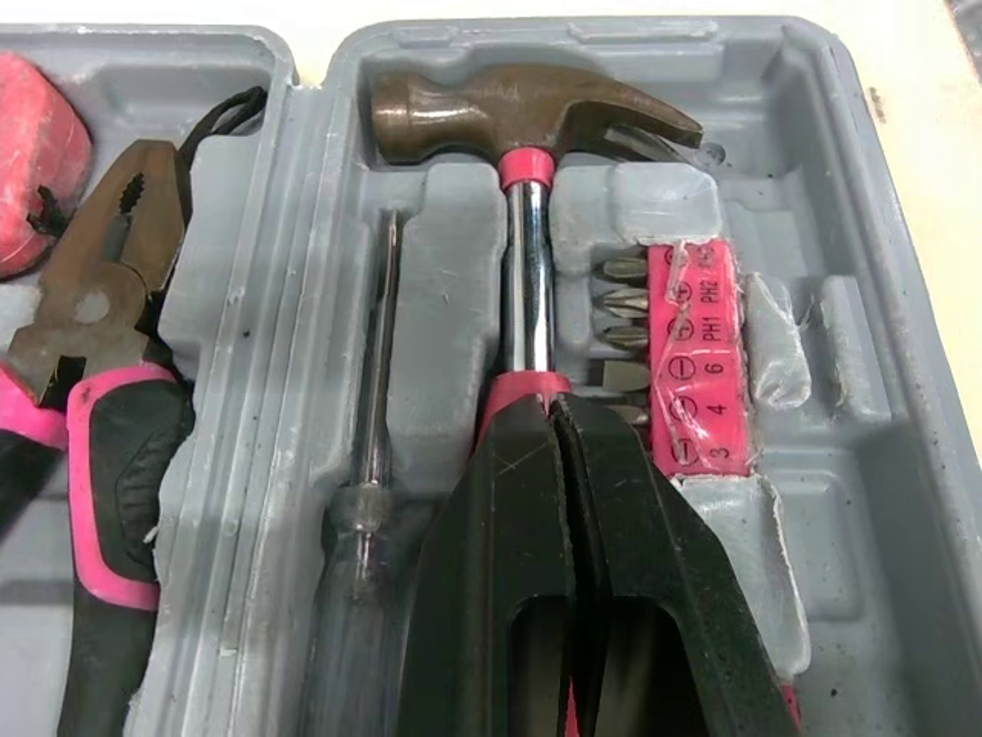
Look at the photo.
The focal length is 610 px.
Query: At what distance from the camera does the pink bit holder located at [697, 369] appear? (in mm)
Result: 105 millimeters
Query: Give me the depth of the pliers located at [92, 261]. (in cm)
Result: 11.9 centimeters
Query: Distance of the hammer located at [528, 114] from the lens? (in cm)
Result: 12.8 centimeters
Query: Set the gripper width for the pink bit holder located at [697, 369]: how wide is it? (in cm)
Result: 1.6 centimeters
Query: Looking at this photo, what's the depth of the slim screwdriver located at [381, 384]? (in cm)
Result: 11.0 centimeters
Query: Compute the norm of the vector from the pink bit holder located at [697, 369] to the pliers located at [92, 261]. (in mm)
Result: 118 millimeters
